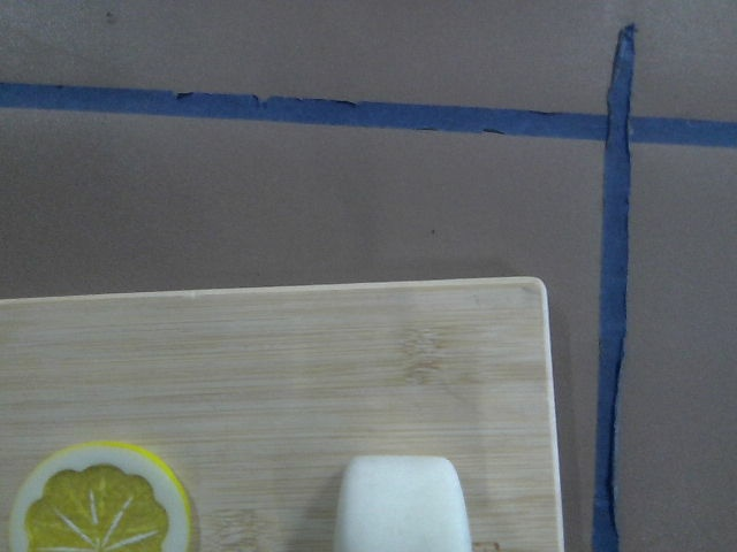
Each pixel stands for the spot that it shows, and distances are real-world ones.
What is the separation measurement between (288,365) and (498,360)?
0.228 feet

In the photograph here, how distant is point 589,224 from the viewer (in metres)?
0.195

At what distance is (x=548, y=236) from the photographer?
19.5cm

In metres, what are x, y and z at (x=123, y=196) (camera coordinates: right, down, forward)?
(-0.091, -0.031, 0.200)

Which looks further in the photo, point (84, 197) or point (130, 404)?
point (84, 197)

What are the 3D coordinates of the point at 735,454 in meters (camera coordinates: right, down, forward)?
(0.129, 0.062, 0.188)

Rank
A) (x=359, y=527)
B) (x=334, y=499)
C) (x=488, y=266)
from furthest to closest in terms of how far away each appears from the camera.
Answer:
(x=488, y=266) → (x=334, y=499) → (x=359, y=527)

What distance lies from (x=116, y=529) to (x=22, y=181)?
13.1cm

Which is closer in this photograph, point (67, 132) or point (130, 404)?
point (130, 404)

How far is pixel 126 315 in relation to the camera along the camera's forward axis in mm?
182

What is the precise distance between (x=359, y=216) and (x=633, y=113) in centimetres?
10.8

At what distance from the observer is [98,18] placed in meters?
0.205

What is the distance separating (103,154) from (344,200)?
0.093m

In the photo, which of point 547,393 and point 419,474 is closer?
point 419,474

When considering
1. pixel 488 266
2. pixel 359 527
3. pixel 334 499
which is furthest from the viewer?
pixel 488 266

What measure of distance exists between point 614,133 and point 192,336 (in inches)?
6.60

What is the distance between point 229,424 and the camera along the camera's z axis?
0.177 metres

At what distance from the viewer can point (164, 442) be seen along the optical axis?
0.177m

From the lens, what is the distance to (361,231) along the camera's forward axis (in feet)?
0.645

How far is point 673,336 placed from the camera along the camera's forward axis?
0.629 ft

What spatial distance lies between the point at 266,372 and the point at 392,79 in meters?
0.116

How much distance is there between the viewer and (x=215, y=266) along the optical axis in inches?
7.74

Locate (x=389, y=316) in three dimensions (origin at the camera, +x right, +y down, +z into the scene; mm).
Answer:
(7, 13, 179)
